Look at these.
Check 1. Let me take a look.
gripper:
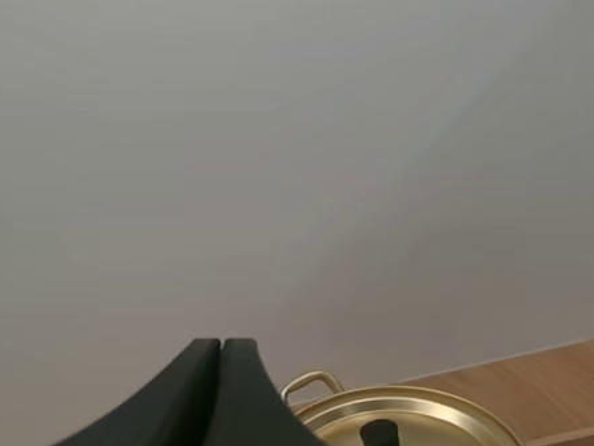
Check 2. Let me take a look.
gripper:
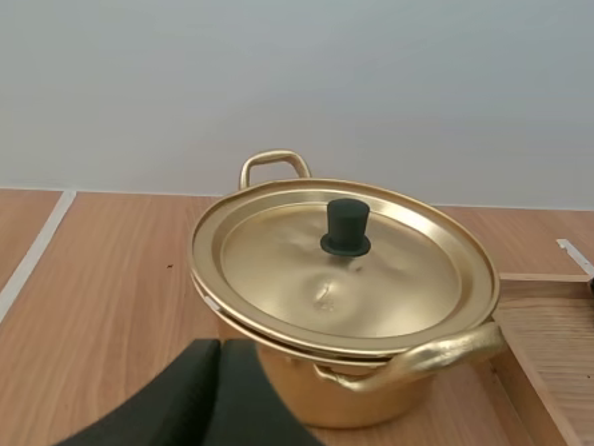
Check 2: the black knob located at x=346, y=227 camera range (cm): 27.6
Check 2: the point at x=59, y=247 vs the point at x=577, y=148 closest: point at x=59, y=247
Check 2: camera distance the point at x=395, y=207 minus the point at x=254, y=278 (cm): 7.7
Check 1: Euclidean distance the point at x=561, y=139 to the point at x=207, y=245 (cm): 34.3
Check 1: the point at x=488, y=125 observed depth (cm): 47.8
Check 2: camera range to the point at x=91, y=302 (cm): 34.7
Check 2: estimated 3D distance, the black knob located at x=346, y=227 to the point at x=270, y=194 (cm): 8.1
